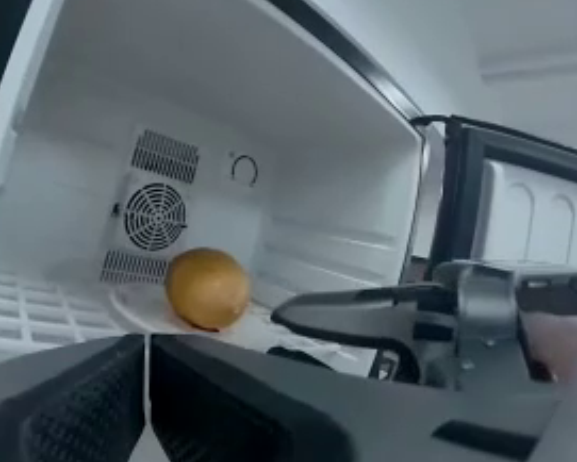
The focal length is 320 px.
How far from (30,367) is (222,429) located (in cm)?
5.4

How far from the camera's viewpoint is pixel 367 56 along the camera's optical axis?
0.875 feet

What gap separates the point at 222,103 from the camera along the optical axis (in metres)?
0.345

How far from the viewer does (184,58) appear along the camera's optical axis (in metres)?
0.248

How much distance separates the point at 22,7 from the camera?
79mm

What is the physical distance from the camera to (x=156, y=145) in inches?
13.62

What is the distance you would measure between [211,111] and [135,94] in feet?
0.325

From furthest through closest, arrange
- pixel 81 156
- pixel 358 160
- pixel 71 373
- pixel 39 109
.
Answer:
pixel 358 160, pixel 81 156, pixel 39 109, pixel 71 373

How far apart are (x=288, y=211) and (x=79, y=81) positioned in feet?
1.046

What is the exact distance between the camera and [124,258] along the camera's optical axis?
0.342m

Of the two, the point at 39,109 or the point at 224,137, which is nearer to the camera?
the point at 39,109

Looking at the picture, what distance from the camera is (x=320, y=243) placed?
42.6 centimetres

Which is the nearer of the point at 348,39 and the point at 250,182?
the point at 348,39

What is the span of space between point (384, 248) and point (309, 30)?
24.1cm

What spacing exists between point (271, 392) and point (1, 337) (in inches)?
6.42

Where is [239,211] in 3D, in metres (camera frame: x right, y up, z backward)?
(-0.067, 0.026, -0.460)

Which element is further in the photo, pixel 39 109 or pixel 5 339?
pixel 39 109

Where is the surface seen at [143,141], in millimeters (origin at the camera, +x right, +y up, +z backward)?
(-160, 102, -332)

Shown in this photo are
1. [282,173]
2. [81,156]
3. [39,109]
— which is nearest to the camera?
[39,109]

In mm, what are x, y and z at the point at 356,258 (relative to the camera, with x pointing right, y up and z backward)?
(77, -31, -394)

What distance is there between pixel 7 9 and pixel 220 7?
137 millimetres

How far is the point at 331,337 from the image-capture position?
212mm

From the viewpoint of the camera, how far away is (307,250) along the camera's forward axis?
0.436 meters
